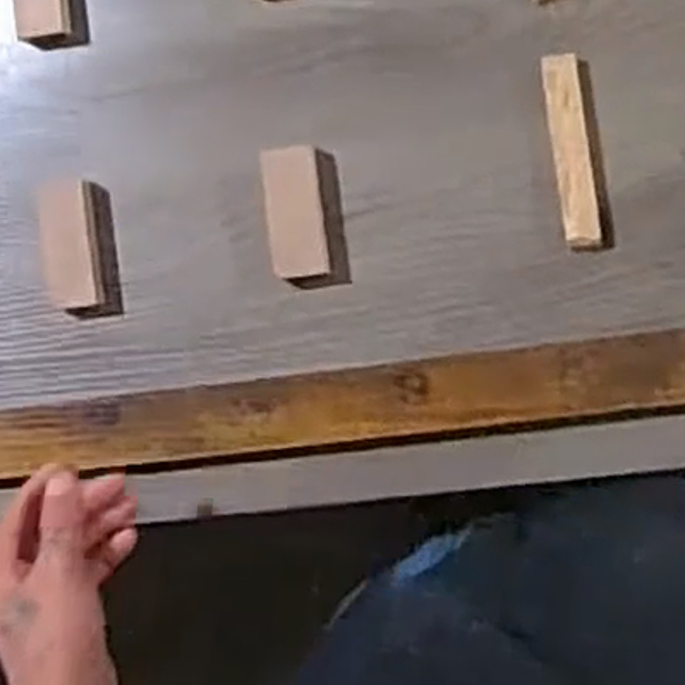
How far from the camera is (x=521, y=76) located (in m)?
0.677

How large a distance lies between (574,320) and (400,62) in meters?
0.192

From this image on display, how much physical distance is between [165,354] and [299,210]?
126mm

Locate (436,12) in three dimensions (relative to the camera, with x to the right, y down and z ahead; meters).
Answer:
(0.059, -0.206, 0.689)

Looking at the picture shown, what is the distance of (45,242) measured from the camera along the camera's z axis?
0.729 m

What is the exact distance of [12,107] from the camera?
728 millimetres

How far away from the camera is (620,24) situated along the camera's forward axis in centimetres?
67.5

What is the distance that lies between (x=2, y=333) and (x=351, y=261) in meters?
0.232

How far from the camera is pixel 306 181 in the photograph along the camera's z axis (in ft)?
2.288

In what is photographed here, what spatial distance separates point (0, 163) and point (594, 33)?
38.7cm

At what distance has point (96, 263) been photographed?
28.54 inches

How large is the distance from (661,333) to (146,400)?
31.9 centimetres

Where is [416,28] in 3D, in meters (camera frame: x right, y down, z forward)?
(0.046, -0.197, 0.691)

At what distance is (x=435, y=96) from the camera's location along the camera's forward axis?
69.2 centimetres

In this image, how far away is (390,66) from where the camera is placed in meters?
0.696

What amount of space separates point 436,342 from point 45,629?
0.897ft

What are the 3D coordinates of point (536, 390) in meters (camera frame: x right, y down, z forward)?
(0.115, 0.027, 0.674)

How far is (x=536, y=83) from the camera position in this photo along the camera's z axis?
2.211ft
